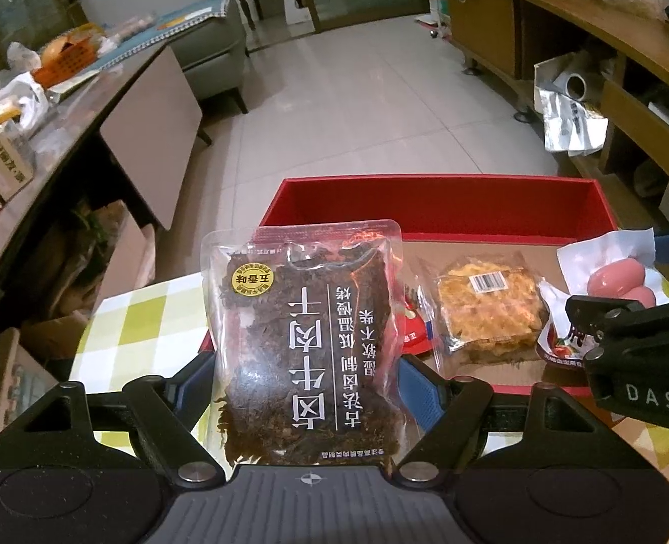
Prompt: What's the range from the camera to the red box at (x=437, y=202)?
Response: 31.1 centimetres

Prompt: How much is the distance from the red box at (x=437, y=202) to the yellow-green checked cloth at (x=135, y=326)?
Response: 32.1 centimetres

Prompt: How far apart, point to point, are the point at (x=384, y=317) and the long dark counter at (x=75, y=130)?
Response: 62.7 centimetres

Prompt: Are the camera and the long dark counter at (x=75, y=130) separated by more than 30 centimetres? (yes/no)
Response: yes

Prompt: What is the distance between the camera and the yellow-green checked cloth at (x=135, y=326)?
Response: 35.2 centimetres

